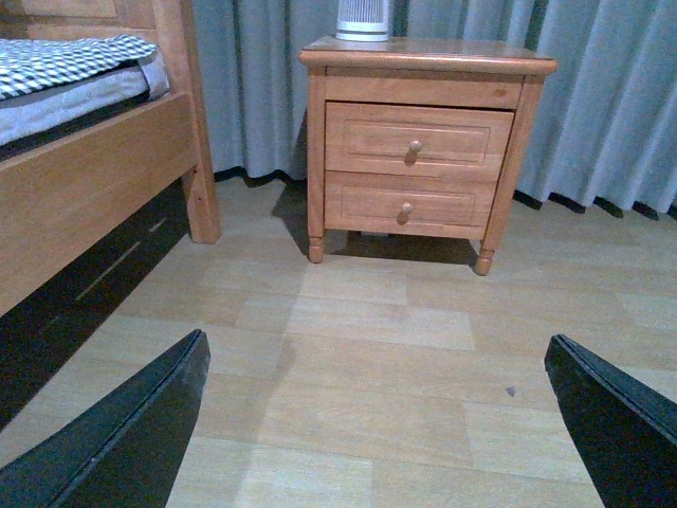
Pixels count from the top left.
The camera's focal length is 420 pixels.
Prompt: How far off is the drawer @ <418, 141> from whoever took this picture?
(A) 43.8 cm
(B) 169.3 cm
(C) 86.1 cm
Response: (C) 86.1 cm

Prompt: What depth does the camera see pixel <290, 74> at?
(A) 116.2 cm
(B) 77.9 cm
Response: (A) 116.2 cm

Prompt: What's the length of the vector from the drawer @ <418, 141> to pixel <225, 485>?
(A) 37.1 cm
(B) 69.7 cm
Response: (B) 69.7 cm

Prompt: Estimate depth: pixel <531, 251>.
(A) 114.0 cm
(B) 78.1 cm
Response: (A) 114.0 cm

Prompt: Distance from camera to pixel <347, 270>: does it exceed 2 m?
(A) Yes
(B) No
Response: (B) No

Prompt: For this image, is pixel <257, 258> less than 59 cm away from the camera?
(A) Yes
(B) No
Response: (B) No

